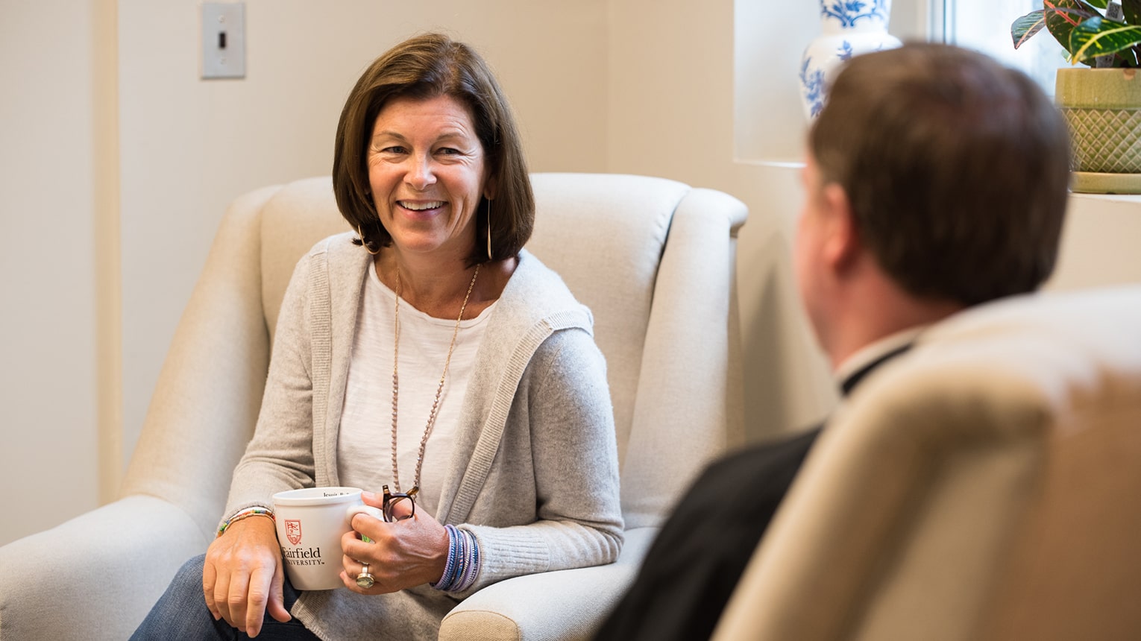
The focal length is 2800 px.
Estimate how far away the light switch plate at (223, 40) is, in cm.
349.2
